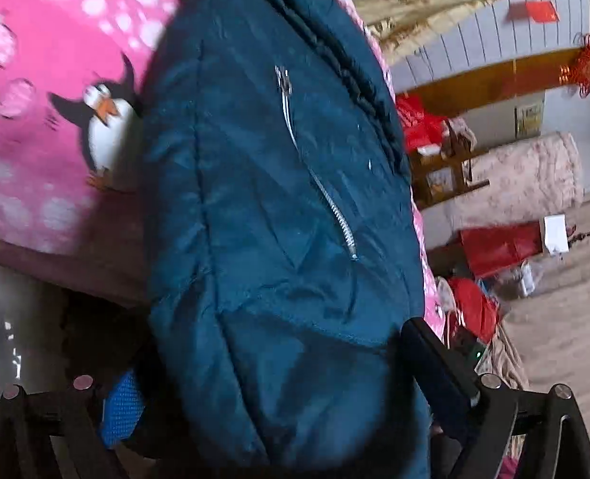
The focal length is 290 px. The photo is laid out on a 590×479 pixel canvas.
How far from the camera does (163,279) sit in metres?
0.080

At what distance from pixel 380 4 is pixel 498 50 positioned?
33.20 inches

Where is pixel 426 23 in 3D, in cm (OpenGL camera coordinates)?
(57.1, 92.3, -90.6)

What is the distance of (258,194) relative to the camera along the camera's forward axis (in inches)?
4.62

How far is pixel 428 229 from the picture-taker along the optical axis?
1.914m

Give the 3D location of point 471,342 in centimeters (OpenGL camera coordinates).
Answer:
(33.1, -19.2, -45.2)

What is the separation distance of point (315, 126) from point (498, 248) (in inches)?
74.50

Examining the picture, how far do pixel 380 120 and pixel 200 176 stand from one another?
381 mm

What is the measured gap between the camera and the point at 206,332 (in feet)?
0.249

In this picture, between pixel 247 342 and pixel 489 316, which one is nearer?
pixel 247 342

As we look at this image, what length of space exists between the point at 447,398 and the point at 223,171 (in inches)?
4.32

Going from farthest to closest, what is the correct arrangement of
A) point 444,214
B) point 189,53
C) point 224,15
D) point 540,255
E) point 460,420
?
point 444,214, point 540,255, point 224,15, point 189,53, point 460,420

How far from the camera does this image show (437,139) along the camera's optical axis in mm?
1465

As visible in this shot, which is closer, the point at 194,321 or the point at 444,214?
the point at 194,321

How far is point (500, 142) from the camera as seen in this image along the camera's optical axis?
175.9 cm

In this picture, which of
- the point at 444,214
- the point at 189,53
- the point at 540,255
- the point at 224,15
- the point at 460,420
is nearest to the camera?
the point at 460,420

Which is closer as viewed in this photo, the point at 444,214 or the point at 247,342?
the point at 247,342

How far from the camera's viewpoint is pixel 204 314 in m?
0.078

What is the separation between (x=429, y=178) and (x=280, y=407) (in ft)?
5.687

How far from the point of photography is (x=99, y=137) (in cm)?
8.3

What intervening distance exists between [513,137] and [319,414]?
2468 millimetres

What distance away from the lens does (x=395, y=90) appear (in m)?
1.530

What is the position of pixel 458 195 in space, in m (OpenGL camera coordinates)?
(1.048, 0.281, -1.657)
